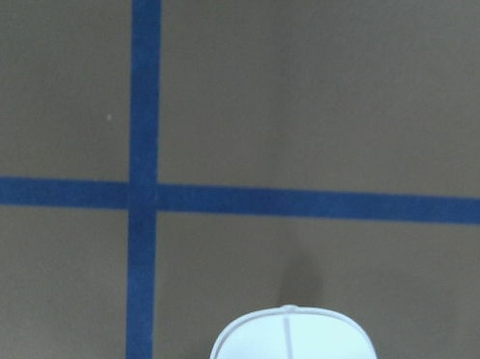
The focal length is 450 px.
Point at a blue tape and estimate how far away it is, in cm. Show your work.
Location: (175, 198)
Edges: (365, 219), (366, 192)
Apparent span = sqrt((366 - 365)^2 + (219 - 192)^2) = 27 px
Physical span: about 1.0 cm
Distance from the camera = focal length * physical span / apparent span = 450 * 1.0 / 27 = 16.7 cm
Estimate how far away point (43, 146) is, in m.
0.172
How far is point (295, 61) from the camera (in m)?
0.173
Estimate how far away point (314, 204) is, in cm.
17.9
